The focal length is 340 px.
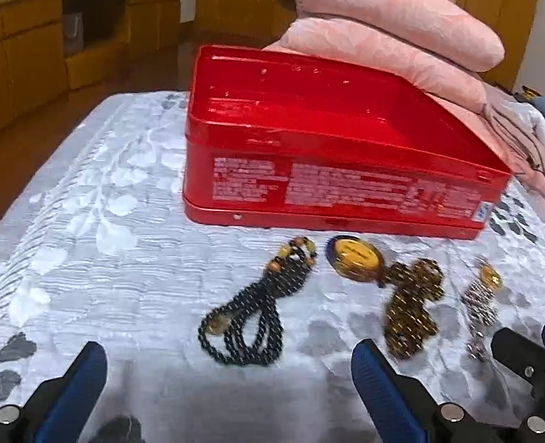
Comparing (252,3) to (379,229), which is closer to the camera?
(379,229)

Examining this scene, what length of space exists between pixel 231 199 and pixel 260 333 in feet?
0.269

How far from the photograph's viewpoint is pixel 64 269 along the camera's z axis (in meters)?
0.159

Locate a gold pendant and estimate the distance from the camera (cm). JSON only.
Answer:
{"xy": [479, 305], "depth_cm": 19.5}

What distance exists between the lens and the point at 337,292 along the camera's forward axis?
18.6 cm

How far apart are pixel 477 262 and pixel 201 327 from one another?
0.714ft

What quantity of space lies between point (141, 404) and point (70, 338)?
4.8cm

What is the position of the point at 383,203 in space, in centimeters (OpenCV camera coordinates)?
(7.3, -1.3, 21.4)

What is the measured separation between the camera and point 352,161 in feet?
0.624

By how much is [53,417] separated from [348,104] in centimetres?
42.0

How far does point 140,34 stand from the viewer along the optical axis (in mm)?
1929

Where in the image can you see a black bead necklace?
(257, 311)

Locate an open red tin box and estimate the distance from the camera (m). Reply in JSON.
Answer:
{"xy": [334, 151], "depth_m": 0.185}

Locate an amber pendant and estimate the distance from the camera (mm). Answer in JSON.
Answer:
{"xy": [356, 258], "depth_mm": 200}

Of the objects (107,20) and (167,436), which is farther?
(107,20)

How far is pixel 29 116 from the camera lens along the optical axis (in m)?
1.278

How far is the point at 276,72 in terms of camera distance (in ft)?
1.192

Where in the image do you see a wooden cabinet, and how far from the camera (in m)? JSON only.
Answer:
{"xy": [9, 58], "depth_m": 1.002}

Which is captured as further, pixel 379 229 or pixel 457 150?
pixel 457 150

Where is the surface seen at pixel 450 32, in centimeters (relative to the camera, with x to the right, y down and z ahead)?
(50.2, -52.4, 72.9)

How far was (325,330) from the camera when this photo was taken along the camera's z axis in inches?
6.44

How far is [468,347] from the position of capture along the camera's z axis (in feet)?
0.555
